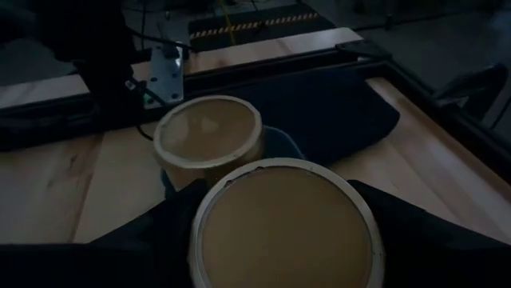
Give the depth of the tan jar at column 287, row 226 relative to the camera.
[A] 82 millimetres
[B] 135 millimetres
A
